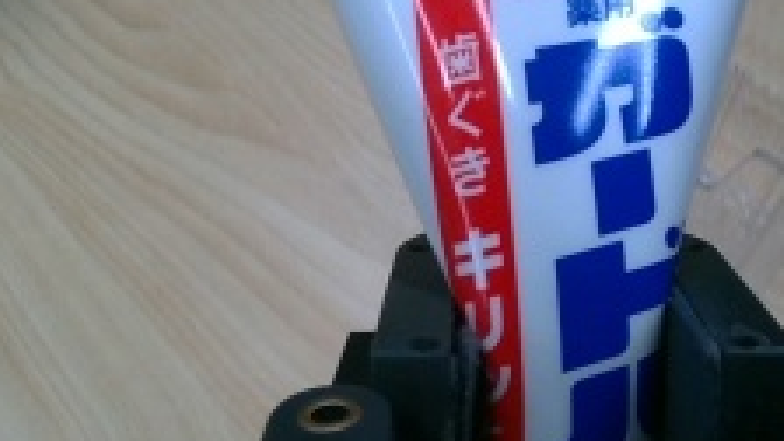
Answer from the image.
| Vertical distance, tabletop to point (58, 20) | 0.0 centimetres |
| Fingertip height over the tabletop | 13.7 centimetres |
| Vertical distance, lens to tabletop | 23.2 centimetres |
